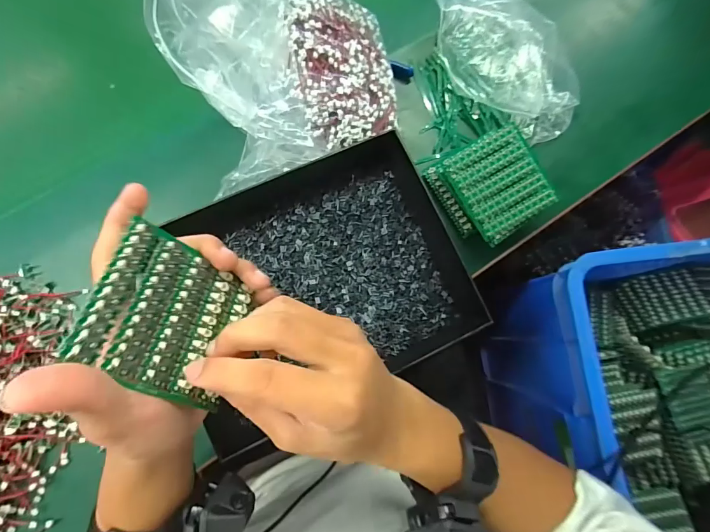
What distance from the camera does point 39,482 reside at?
13.10 inches

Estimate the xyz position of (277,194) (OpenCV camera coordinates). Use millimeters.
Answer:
(-70, -65, 352)

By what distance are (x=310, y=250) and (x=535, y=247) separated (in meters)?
0.596

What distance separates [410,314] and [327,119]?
18.9 cm

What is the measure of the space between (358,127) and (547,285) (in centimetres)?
33.6

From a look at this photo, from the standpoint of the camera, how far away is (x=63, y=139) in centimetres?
56.8

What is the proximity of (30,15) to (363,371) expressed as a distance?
0.610 meters

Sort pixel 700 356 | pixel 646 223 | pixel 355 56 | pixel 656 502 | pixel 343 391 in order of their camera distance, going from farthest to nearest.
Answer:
1. pixel 646 223
2. pixel 700 356
3. pixel 656 502
4. pixel 355 56
5. pixel 343 391

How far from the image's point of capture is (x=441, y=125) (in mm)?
420

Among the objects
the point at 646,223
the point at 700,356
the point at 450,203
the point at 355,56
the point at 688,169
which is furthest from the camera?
the point at 688,169

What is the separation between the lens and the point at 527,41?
1.297 feet

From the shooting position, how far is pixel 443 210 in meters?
0.402

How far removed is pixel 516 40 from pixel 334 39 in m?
0.199

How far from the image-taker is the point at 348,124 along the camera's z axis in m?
0.342

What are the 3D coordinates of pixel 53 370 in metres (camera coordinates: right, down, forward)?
(-0.120, 0.041, 0.156)

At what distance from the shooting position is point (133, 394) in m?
0.192

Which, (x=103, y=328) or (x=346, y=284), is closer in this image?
(x=103, y=328)

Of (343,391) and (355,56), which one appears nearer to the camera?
(343,391)

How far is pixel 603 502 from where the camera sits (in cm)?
28.8

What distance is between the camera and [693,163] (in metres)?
1.029

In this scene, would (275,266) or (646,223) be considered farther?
(646,223)

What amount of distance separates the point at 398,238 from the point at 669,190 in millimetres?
1172

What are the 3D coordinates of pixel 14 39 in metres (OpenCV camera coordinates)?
(-0.423, -0.281, 0.484)
